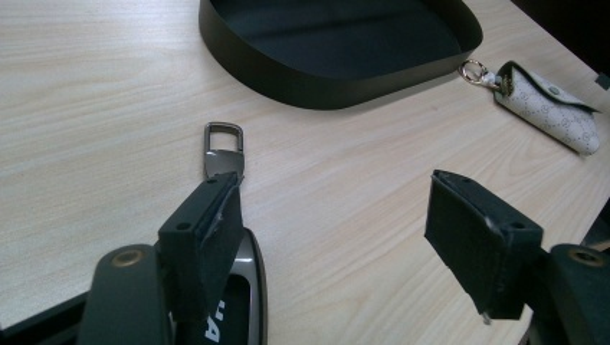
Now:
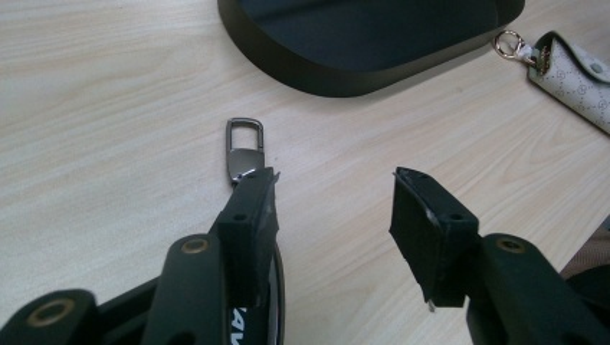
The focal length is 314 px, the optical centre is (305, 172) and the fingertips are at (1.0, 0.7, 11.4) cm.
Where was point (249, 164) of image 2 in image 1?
[228, 165]
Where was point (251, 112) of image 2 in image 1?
[230, 119]
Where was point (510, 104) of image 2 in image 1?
[482, 122]
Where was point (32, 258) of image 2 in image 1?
out of view
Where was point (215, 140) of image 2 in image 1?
[192, 143]
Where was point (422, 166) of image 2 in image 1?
[408, 174]
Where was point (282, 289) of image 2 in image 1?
[265, 299]
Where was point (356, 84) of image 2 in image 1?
[336, 94]
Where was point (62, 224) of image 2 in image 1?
[9, 225]
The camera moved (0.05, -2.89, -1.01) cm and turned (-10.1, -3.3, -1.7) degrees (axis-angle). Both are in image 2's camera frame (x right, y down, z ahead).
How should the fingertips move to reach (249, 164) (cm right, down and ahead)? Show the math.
In image 1: (228, 165)
Lens distortion: small
Without the rotation = (228, 165) rotated by (10.1, 3.3, 1.7) degrees = (247, 107)
Parallax in y = 107 - 164 = -57 px
Pixels from centre = 107 - 172 = -65 px
Depth = (focal length * move down - pixels from centre * move ahead) / parallax = (314 * (-2.89) - (-65) * (-1.01)) / (-57) = (-907.46 - 65.65) / (-57) = -973.11 / (-57) = 17.1 cm
Right of the camera = (x - centre x) * depth / focal length = (249 - 305) * 17.1 / 314 = -3.0 cm
Down from the camera = (y - centre y) * depth / focal length = (164 - 172) * 17.1 / 314 = -0.4 cm
Offset = (right, down, depth) - fingertips = (-3.0, -0.4, 17.1) - (1.0, 0.7, 11.4) = (-4.0, -1.1, 5.7) cm
Between the fingers? no
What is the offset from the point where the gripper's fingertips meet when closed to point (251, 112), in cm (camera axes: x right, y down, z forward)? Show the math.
In image 1: (230, 119)
Lens distortion: small
Without the rotation = (230, 119) rotated by (10.1, 3.3, 1.7) degrees = (248, 59)
Parallax in y = 59 - 112 = -53 px
Pixels from centre = 59 - 172 = -113 px
Depth = (focal length * move down - pixels from centre * move ahead) / parallax = (314 * (-2.89) - (-113) * (-1.01)) / (-53) = (-907.46 - 114.13) / (-53) = -1021.59 / (-53) = 19.3 cm
Right of the camera = (x - centre x) * depth / focal length = (251 - 305) * 19.3 / 314 = -3.3 cm
Down from the camera = (y - centre y) * depth / focal length = (112 - 172) * 19.3 / 314 = -3.7 cm
Offset = (right, down, depth) - fingertips = (-3.3, -3.7, 19.3) - (1.0, 0.7, 11.4) = (-4.3, -4.4, 7.9) cm
Between the fingers? no
